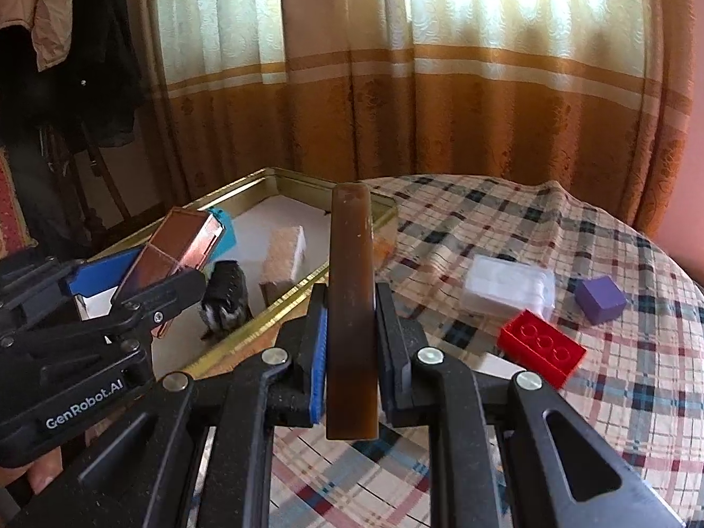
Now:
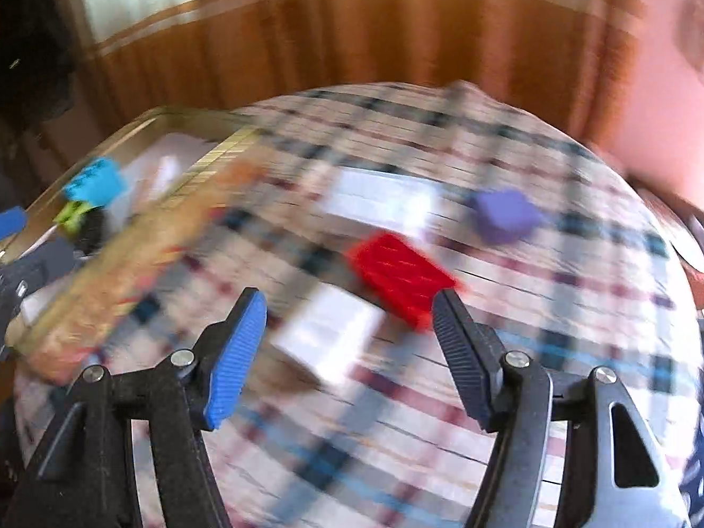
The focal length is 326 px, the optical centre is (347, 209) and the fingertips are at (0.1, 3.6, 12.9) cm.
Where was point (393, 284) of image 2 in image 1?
[538, 354]
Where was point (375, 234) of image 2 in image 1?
[511, 313]
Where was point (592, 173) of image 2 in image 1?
[658, 263]
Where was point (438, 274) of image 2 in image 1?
[569, 343]
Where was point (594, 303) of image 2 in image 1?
[667, 362]
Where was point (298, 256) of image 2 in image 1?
[442, 330]
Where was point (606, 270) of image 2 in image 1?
[674, 338]
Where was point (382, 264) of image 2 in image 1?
[527, 337]
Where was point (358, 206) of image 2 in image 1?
[495, 289]
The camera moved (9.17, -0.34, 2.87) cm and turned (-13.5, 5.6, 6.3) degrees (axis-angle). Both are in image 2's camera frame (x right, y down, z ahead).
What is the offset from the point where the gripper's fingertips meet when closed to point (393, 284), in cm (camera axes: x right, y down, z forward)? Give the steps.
In image 1: (538, 354)
Lens distortion: too large to triangulate
Estimated depth ≈ 17.6 cm
Right of the camera ≈ 2.5 cm
Down from the camera ≈ 4.2 cm
Offset = (right, down, depth) - fingertips = (2.5, 4.2, 17.6) - (0.1, 3.6, 12.9) = (2.4, 0.6, 4.7) cm
If I closed now, would that point be between the fingertips? no
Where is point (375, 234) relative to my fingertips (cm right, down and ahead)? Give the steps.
In image 1: (511, 313)
Lens distortion: too large to triangulate
Estimated depth ≈ 21.9 cm
Right of the camera = (x - centre x) * depth / focal length = (375 - 347) * 21.9 / 326 = 1.9 cm
Down from the camera = (y - centre y) * depth / focal length = (234 - 209) * 21.9 / 326 = 1.7 cm
Offset = (right, down, depth) - fingertips = (1.9, 1.7, 21.9) - (0.1, 3.6, 12.9) = (1.8, -1.9, 9.0) cm
If I closed now, would that point be between the fingertips? no
